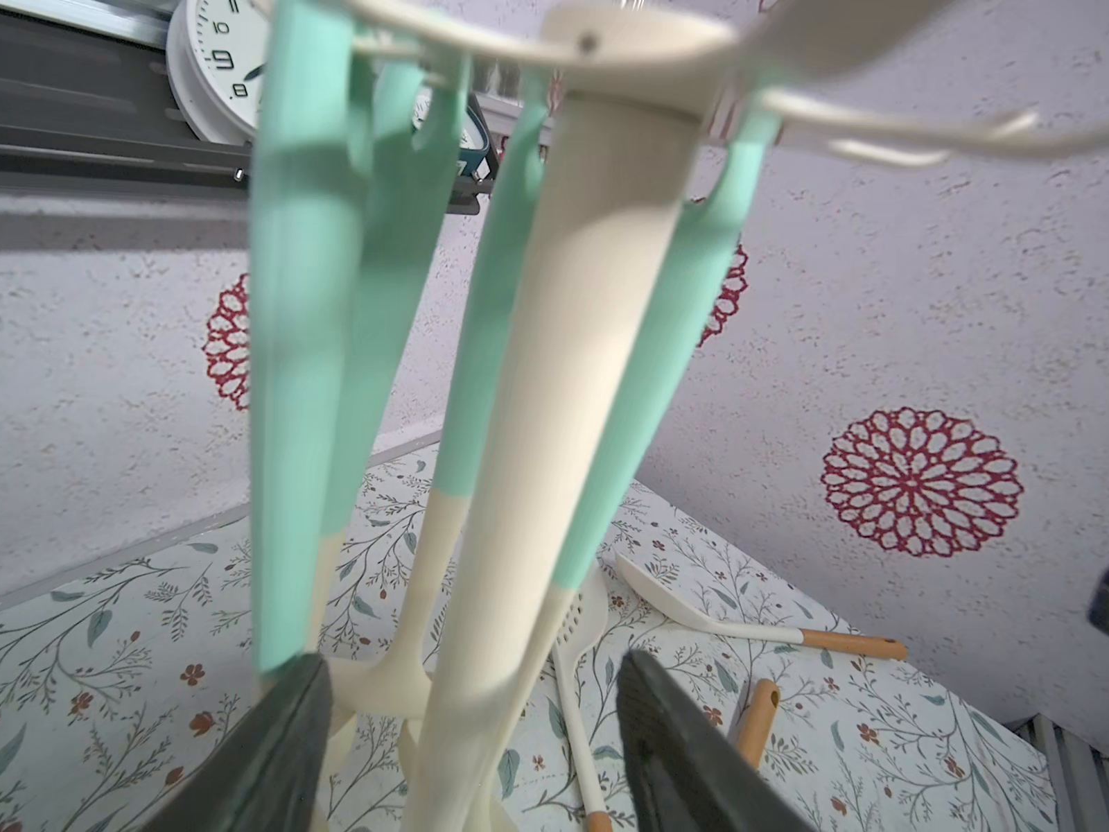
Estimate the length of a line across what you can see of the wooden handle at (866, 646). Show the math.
True span ≈ 12.2 cm
Edges: (803, 638), (906, 651)
Span in pixels = √((906 - 803)² + (651 - 638)²) = 104 px
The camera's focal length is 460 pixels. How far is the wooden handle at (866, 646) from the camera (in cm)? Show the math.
Distance from the camera = focal length · true span / span in pixels = 460 · 12.2 / 104 = 54.0 cm
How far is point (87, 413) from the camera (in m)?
0.395
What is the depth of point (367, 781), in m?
0.083
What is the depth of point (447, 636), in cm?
9.9
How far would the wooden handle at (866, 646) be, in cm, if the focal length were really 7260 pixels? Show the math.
Distance from the camera = focal length · true span / span in pixels = 7260 · 12.2 / 104 = 851.7 cm
